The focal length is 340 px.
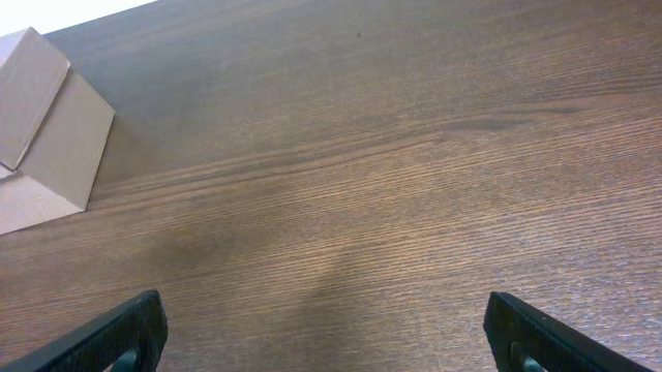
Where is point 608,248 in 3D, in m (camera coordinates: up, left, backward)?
(-0.036, -0.157, -0.186)

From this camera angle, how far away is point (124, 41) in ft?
1.551

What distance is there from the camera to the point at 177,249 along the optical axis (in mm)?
250

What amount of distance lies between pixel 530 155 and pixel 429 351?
0.148 metres

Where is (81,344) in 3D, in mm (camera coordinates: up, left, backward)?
(-31, 47, -63)

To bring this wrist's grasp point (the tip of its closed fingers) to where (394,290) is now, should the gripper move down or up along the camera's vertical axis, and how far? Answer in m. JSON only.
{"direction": "down", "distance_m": 0.028}

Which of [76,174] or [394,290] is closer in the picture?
[394,290]

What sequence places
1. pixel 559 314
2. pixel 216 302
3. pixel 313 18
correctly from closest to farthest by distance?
pixel 559 314, pixel 216 302, pixel 313 18

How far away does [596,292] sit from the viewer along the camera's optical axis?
0.575 feet

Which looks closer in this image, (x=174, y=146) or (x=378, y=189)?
(x=378, y=189)

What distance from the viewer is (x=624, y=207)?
0.645 feet

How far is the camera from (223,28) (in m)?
0.430

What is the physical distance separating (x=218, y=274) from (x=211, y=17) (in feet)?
1.234

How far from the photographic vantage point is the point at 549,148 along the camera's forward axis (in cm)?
22.9

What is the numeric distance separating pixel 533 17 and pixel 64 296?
461mm

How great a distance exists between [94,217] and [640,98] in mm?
436

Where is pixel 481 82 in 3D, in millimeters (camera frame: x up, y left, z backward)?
(86, -128, -278)

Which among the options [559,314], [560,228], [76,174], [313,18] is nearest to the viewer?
[559,314]

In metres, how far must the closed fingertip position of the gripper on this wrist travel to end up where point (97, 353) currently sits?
0.054

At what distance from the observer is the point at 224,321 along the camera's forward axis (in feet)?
0.694

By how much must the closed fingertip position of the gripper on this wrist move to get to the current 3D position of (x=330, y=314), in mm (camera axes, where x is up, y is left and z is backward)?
(-43, -2, -105)

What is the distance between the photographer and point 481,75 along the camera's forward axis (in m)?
0.282

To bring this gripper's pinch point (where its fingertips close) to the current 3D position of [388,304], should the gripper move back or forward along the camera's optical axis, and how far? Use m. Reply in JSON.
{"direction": "forward", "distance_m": 0.101}

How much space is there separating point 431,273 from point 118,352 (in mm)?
167

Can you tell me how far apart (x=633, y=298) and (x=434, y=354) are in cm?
10.5

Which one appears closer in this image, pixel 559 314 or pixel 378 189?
pixel 559 314

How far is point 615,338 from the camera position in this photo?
16.3 cm
